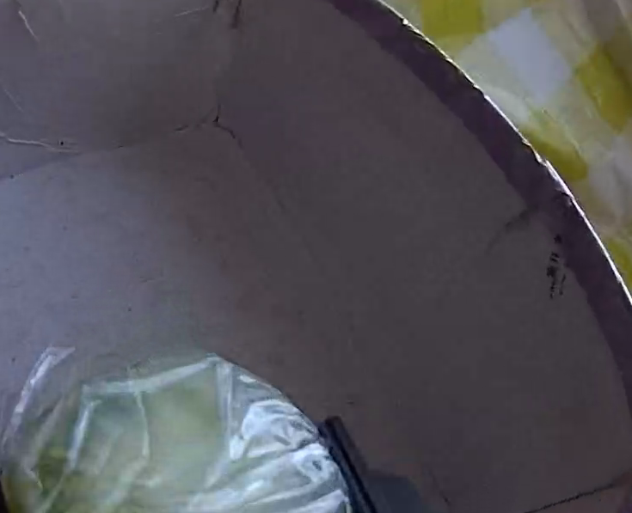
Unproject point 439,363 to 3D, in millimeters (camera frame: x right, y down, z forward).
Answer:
(49, 40, 199)

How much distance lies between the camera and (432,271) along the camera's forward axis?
0.195m

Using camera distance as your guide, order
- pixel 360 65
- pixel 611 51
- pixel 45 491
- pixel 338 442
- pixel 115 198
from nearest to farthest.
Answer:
pixel 45 491 → pixel 338 442 → pixel 360 65 → pixel 115 198 → pixel 611 51

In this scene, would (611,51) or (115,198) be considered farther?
(611,51)

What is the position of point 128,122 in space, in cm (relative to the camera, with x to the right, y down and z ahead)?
(-9.1, -6.9, 24.9)

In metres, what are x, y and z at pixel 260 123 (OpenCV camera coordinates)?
(-0.025, -0.065, 0.253)

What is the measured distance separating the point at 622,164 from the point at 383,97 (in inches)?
9.85

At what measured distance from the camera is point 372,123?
0.199m

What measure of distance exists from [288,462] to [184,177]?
190 mm

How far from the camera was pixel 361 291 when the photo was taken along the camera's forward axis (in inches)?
9.00

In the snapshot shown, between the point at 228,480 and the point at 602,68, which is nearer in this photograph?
the point at 228,480

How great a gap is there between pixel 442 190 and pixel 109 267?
0.141 meters

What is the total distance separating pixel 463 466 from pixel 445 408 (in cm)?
2.4

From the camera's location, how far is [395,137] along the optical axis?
193 millimetres

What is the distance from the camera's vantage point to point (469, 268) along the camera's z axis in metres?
0.181

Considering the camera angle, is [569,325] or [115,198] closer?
[569,325]

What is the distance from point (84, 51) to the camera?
0.202 m

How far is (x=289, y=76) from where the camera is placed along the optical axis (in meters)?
0.223

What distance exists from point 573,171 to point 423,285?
198 mm

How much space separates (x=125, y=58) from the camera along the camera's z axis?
21.8cm

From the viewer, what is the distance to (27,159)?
0.750 ft

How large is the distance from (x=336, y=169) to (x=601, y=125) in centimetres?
24.2

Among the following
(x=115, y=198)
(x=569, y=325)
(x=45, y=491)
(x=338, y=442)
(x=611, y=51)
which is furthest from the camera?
(x=611, y=51)
